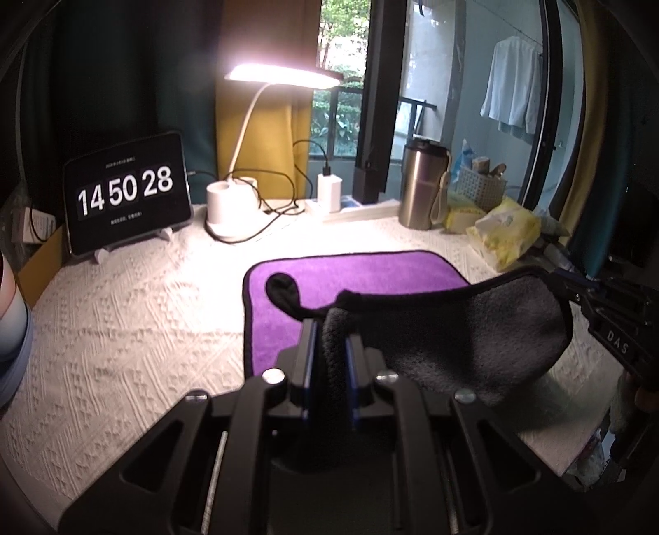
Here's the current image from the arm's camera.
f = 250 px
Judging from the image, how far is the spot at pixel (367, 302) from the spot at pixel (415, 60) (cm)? It's about 288.2 centimeters.
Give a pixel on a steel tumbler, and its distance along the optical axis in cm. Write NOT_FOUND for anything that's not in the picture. (421, 184), 40.8 centimeters
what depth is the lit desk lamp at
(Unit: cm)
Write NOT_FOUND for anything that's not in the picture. Its depth is about 39.3 centimeters.
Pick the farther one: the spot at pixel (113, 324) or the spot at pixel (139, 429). The more distant is the spot at pixel (113, 324).
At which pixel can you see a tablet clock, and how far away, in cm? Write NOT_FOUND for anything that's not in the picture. (128, 193), 32.1 centimeters
